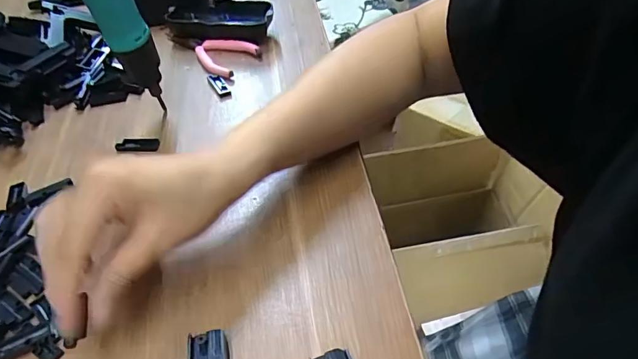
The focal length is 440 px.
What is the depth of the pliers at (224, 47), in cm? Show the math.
Edges: (176, 43), (260, 48)
True size across the line of sight ≈ 8.8 cm
Size in pixels = √((260 - 176)² + (48 - 43)²) = 84 px
Distance = focal length × true size / size in pixels = 440 × 8.8 / 84 = 46.1 cm
